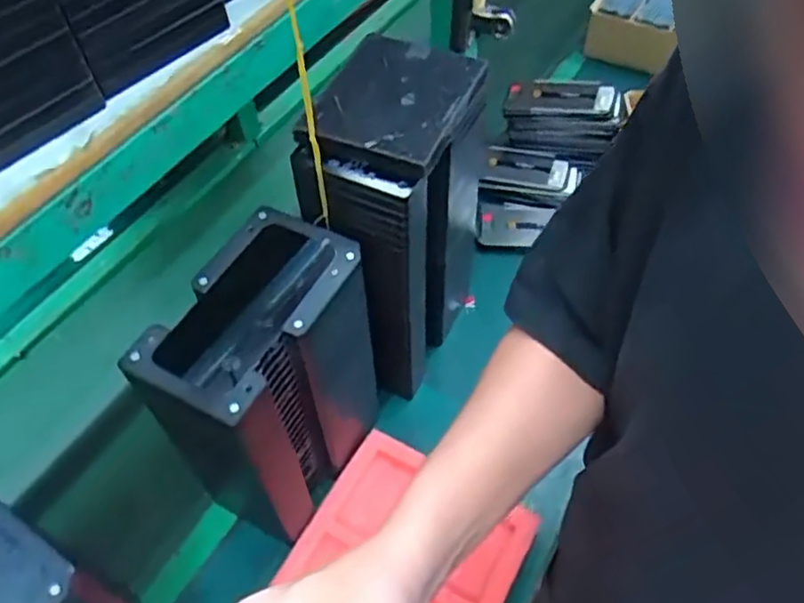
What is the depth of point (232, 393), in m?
0.583
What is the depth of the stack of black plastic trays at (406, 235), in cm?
71.2
